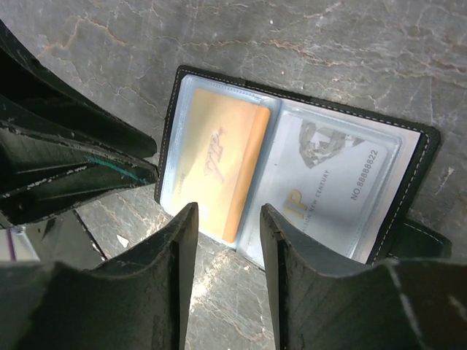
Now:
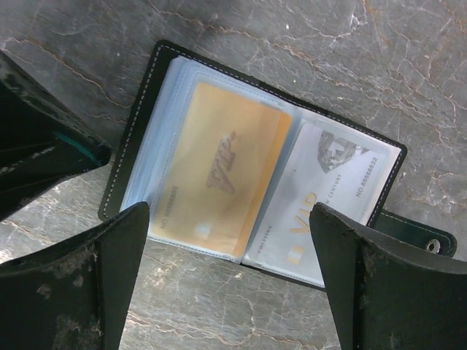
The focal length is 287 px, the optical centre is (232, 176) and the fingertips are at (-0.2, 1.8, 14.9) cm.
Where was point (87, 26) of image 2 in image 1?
[148, 69]
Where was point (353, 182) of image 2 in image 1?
[346, 181]
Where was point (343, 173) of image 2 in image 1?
[331, 170]
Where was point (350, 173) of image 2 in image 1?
[341, 170]
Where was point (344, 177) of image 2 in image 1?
[334, 174]
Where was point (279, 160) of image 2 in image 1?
[260, 153]
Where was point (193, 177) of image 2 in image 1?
[194, 167]
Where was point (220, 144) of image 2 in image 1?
[211, 139]
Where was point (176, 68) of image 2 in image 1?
[184, 84]
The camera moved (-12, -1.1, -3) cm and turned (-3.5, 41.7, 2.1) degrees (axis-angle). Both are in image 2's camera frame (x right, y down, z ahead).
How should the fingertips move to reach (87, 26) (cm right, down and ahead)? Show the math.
In image 1: (148, 69)
Lens distortion: small
Corrected for the turn = (148, 69) rotated by (3.5, -41.7, -2.1) degrees = (-254, -42)
Shift in x = -254 - 87 = -341 px
Pixels from centre = -254 - 232 = -486 px
Depth = (focal length × move right - pixels from centre × move ahead) / shift = (287 × (-12) - (-486) × (-3)) / (-341) = (-3444 - 1458) / (-341) = -4902 / (-341) = 14.4 cm
Right of the camera = (x - centre x) × depth / focal length = (87 - 232) × 14.4 / 287 = -7.3 cm
Down from the camera = (y - centre y) × depth / focal length = (26 - 176) × 14.4 / 287 = -7.5 cm
From the fingertips = (right, down, depth) - fingertips = (-7.3, -7.5, 14.4) - (-0.2, 1.8, 14.9) = (-7.1, -9.3, -0.5) cm
Between the fingers? no
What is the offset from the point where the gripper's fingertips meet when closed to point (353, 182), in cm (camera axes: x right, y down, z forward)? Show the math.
In image 1: (346, 181)
Lens distortion: small
Corrected for the turn = (346, 181) rotated by (3.5, -41.7, -2.1) degrees = (127, 163)
Shift in x = 127 - 353 = -226 px
Pixels from centre = 127 - 232 = -105 px
Depth = (focal length × move right - pixels from centre × move ahead) / shift = (287 × (-12) - (-105) × (-3)) / (-226) = (-3444 - 315) / (-226) = -3759 / (-226) = 16.6 cm
Right of the camera = (x - centre x) × depth / focal length = (353 - 232) × 16.6 / 287 = 7.0 cm
Down from the camera = (y - centre y) × depth / focal length = (182 - 176) × 16.6 / 287 = 0.3 cm
From the fingertips = (right, down, depth) - fingertips = (7.0, 0.3, 16.6) - (-0.2, 1.8, 14.9) = (7.2, -1.5, 1.7) cm
Between the fingers? no
